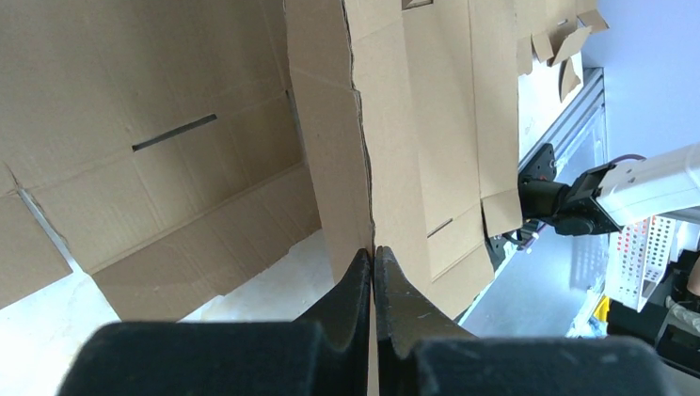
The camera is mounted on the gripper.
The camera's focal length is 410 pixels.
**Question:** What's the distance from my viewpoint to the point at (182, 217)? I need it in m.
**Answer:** Estimated at 0.303 m.

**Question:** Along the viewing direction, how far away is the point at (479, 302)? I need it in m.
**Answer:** 0.604 m.

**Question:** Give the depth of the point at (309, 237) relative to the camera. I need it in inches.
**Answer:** Looks like 14.8 in.

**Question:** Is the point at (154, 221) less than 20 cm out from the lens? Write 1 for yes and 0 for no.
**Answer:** 0

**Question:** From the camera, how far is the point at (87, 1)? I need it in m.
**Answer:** Estimated at 0.241 m.

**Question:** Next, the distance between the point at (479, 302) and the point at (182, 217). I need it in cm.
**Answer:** 46.2 cm

